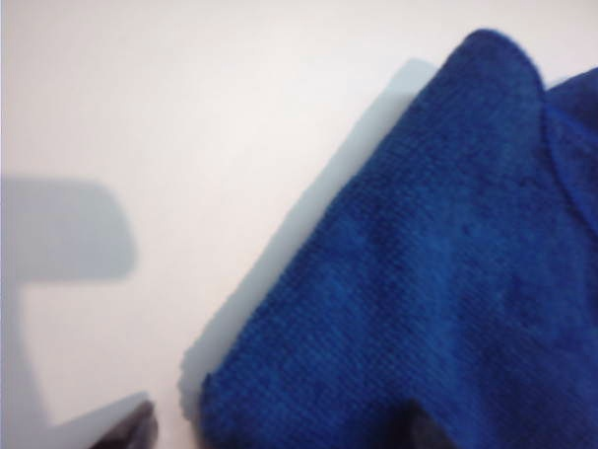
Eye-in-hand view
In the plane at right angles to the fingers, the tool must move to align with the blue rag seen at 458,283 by 44 mm right and 13 mm up.
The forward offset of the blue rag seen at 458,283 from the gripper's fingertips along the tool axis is 31 mm.
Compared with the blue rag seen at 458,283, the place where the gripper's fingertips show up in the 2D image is lower.
